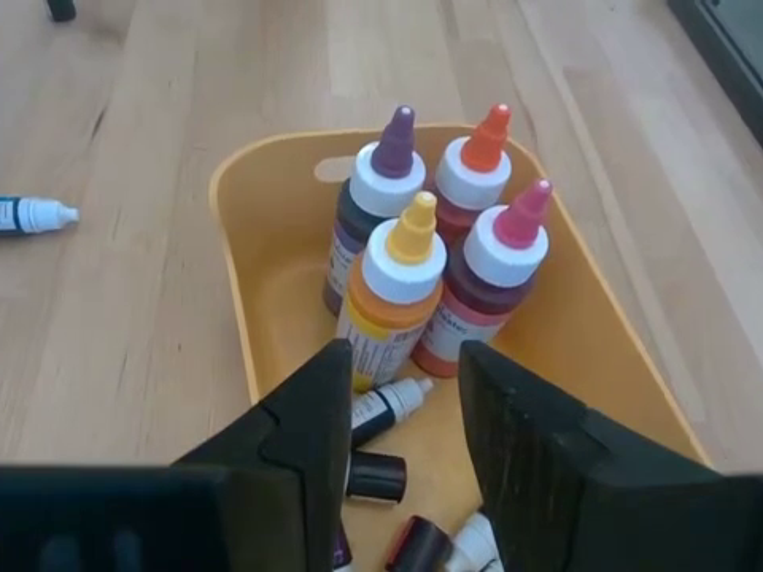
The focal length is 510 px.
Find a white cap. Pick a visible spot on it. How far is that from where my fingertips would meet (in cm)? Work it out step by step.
Where the fingertips would meet: at (407, 374), depth: about 10.9 cm
White cap: at (471, 188), depth: about 19.1 cm
Forward = object depth - fingertip depth = 19.1 - 10.9 = 8.2 cm
Right of the fingertips: about 3.2 cm
Down from the fingertips: about -5.5 cm
Total distance = sqrt(forward^2 + right^2 + down^2) = sqrt(8.2^2 + 3.2^2 + (-5.5)^2) = 10.4 cm
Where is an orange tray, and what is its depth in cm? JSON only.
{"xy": [569, 339], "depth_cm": 21.6}
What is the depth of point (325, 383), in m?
0.083
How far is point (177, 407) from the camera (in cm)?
22.4
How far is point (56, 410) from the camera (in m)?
0.216
